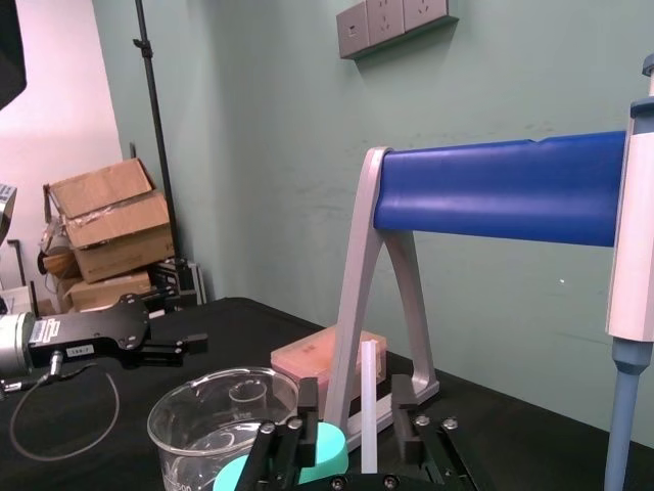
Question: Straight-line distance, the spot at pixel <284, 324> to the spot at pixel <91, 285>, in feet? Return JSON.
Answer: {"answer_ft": 4}

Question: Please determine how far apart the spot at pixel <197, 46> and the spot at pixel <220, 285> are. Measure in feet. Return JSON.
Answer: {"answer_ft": 3}

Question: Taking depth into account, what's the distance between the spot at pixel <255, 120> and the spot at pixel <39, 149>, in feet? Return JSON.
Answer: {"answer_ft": 5}

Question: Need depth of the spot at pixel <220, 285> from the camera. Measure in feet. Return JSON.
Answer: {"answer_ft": 5}

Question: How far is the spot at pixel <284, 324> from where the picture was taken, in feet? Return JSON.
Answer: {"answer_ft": 2}

